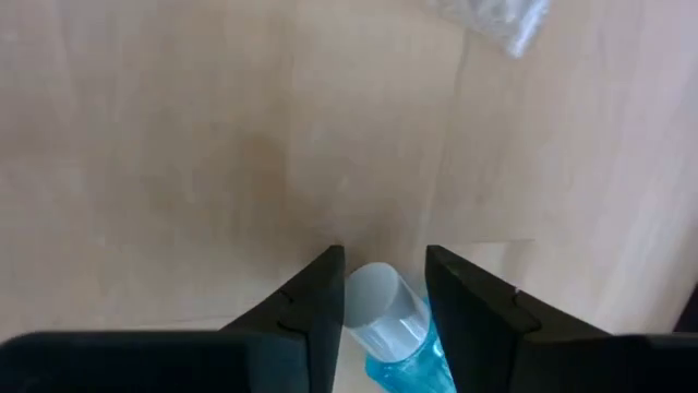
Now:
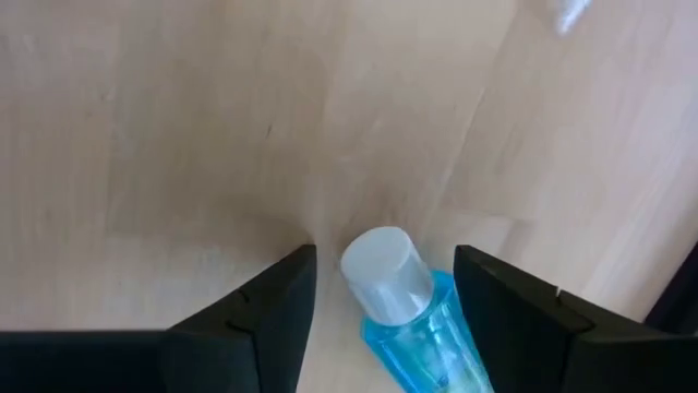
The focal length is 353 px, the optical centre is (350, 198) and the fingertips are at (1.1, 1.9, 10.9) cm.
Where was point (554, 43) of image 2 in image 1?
[511, 68]
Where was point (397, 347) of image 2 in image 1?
[400, 381]
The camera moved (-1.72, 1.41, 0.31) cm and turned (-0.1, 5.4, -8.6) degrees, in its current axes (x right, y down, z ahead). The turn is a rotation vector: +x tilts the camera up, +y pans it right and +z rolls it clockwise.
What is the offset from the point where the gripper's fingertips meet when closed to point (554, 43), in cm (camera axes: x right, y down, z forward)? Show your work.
In image 1: (511, 68)
Lens distortion: small
Without the rotation = (511, 68) rotated by (0.1, -5.4, 8.6) degrees = (489, 95)
Disparity in x = 489 - 554 = -65 px
Pixels from centre = 489 - 350 = 139 px
Depth = (focal length · move right - pixels from centre · move ahead) / disparity = (353 · (-1.72) - 139 · 0.31) / (-65) = (-607.16 - 43.09) / (-65) = -650.25 / (-65) = 10.0 cm
Right of the camera ≈ 5.9 cm
Down from the camera ≈ -4.5 cm
Offset = (right, down, depth) - fingertips = (5.9, -4.5, 10.0) - (1.1, 1.9, 10.9) = (4.8, -6.4, -0.9) cm
Between the fingers? no
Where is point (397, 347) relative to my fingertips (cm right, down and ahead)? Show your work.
In image 1: (400, 381)
Lens distortion: small
Without the rotation = (400, 381) rotated by (0.1, -5.4, 8.6) degrees = (339, 382)
Disparity in x = 339 - 397 = -58 px
Pixels from centre = 339 - 350 = -11 px
Depth = (focal length · move right - pixels from centre · move ahead) / disparity = (353 · (-1.72) - (-11) · 0.31) / (-58) = (-607.16 - (-3.41)) / (-58) = -603.75 / (-58) = 10.4 cm
Right of the camera = (x - centre x) · depth / focal length = (397 - 350) · 10.4 / 353 = 1.4 cm
Down from the camera = (y - centre y) · depth / focal length = (347 - 198) · 10.4 / 353 = 4.4 cm
Offset = (right, down, depth) - fingertips = (1.4, 4.4, 10.4) - (1.1, 1.9, 10.9) = (0.3, 2.5, -0.5) cm
Between the fingers? no
